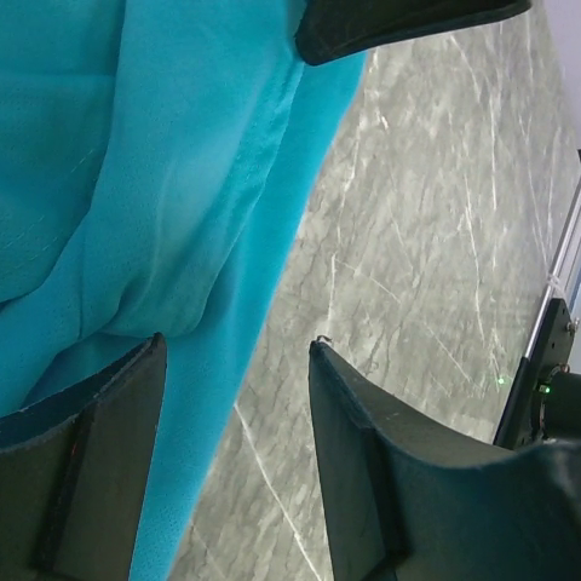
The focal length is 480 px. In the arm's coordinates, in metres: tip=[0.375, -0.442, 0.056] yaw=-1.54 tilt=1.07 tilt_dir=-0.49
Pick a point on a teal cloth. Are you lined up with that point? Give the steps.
Teal cloth: pixel (93, 170)
Spot straight below the gripper: (187, 341)
Error right in the picture ≈ -0.037 m
Error up in the picture ≈ 0.054 m
Picture right, in the arm's axes = (cos(yaw), sin(yaw)) = (cos(-1.54), sin(-1.54)) = (0.031, -1.000)
Picture up, in the arm's axes = (-sin(yaw), cos(yaw)) = (1.000, 0.031)
Move = error right × picture right + error up × picture up = -0.037 × (0.031, -1.000) + 0.054 × (1.000, 0.031) = (0.053, 0.039) m
New position = tip + move = (0.375, -0.442) + (0.053, 0.039) = (0.428, -0.403) m
Distance to move = √(0.053² + 0.039²) = 0.066 m
Lined up (within 0.02 m)? 0.066 ≥ 0.02, so no
